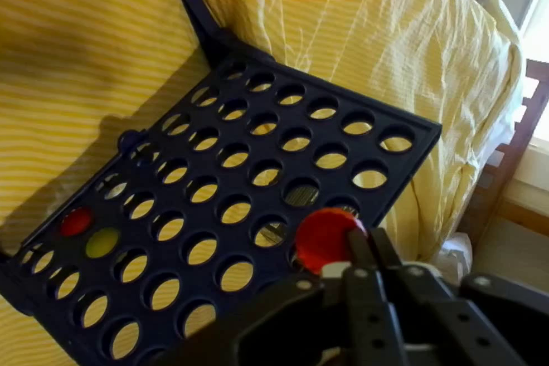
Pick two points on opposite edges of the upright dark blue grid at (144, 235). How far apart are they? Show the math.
Physical span ≈ 25.8 cm
Opposite edges: (43, 327), (318, 78)
Span in the image = √((318 − 43)² + (327 − 78)²) = 371 px
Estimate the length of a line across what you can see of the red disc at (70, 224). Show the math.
Physical span ≈ 2.5 cm
Opposite edges: (59, 229), (91, 215)
Span in the image = √((91 − 59)² + (229 − 215)²) = 35 px
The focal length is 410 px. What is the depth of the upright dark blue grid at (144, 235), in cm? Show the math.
Distance from the camera = focal length × physical span ÷ span in the image = 410 × 25.8 ÷ 371 = 28.5 cm
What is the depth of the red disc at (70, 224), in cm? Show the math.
Distance from the camera = focal length × physical span ÷ span in the image = 410 × 2.5 ÷ 35 = 29.3 cm
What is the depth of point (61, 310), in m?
0.257
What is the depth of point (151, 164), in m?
0.313
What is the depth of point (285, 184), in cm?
27.9
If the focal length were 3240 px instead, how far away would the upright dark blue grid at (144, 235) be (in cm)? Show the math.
Distance from the camera = focal length × physical span ÷ span in the image = 3240 × 25.8 ÷ 371 = 225.3 cm
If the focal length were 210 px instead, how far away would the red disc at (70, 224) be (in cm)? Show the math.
Distance from the camera = focal length × physical span ÷ span in the image = 210 × 2.5 ÷ 35 = 15.0 cm
